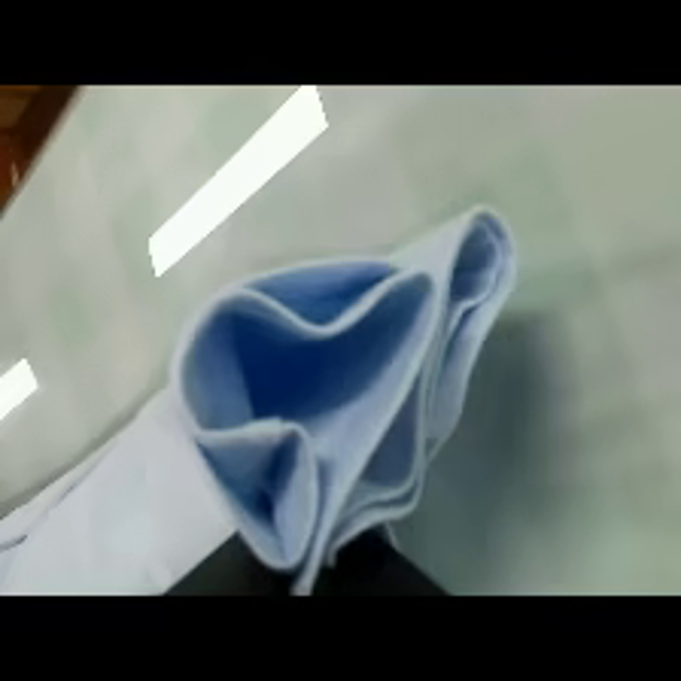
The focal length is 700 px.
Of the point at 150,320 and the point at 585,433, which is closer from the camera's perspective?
the point at 585,433

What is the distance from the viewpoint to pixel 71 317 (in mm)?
353

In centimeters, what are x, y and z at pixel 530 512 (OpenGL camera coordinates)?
(6.2, -3.6, -18.5)

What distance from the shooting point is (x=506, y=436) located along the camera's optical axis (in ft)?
0.62

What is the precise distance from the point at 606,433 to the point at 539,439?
17mm

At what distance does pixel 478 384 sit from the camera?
192mm

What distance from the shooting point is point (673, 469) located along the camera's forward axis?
159 mm

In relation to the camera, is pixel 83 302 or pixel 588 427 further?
pixel 83 302

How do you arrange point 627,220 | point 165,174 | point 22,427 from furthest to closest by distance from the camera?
point 22,427, point 165,174, point 627,220

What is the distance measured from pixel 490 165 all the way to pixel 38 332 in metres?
0.28

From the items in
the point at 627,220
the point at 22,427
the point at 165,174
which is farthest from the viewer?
the point at 22,427

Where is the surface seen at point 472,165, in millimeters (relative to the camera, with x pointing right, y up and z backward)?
(46, 55, -181)

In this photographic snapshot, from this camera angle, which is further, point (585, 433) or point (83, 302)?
point (83, 302)

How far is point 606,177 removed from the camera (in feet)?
0.52

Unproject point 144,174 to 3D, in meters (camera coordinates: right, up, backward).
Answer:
(-0.063, 0.085, -0.290)

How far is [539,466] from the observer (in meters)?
0.18

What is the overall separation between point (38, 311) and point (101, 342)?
6.7 cm

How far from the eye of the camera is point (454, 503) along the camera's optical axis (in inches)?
7.94

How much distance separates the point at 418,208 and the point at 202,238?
10.2 centimetres

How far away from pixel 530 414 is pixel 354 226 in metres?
0.08

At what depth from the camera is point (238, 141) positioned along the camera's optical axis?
245mm

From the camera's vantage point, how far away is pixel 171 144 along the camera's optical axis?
0.896 ft

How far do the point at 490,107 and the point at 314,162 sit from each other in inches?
2.44
